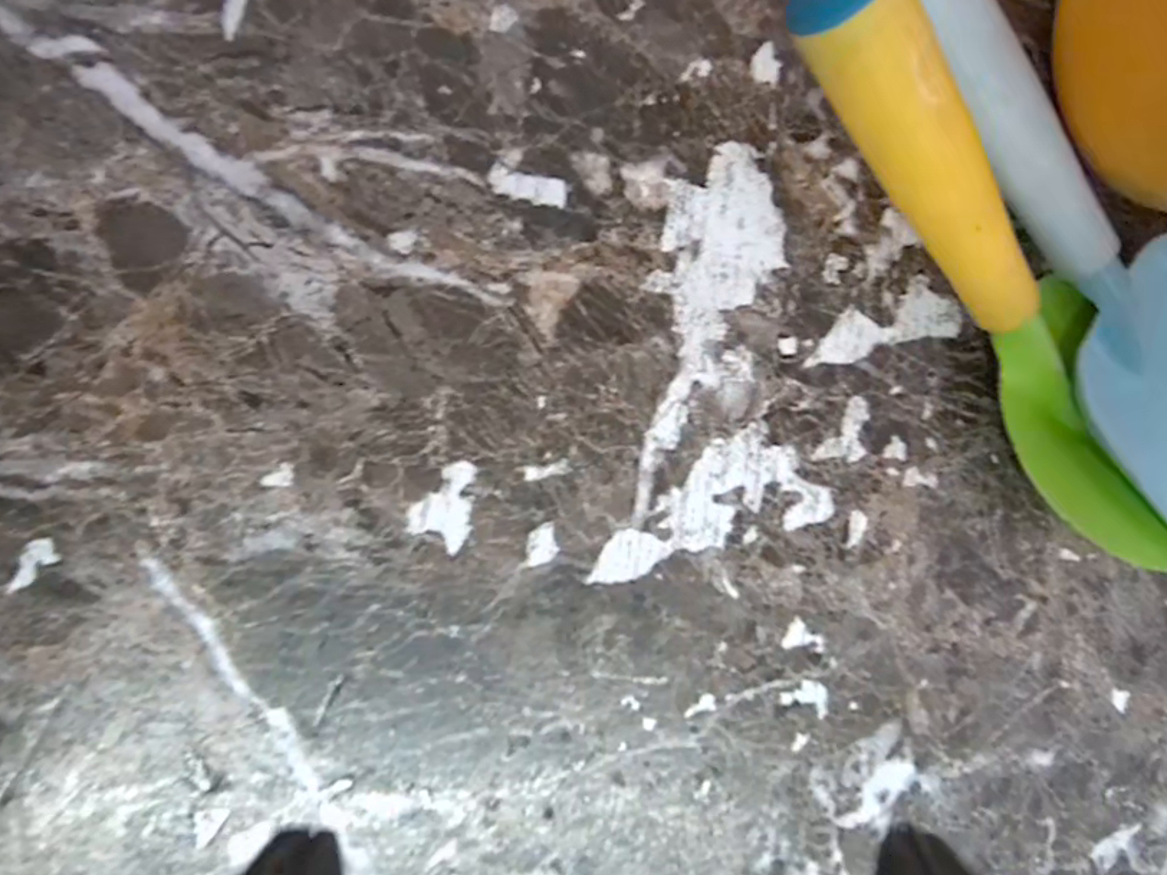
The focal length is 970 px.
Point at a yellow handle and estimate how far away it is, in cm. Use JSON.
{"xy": [881, 66], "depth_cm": 19.6}
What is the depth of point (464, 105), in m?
0.212
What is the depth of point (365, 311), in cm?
20.6
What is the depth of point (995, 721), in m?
0.272
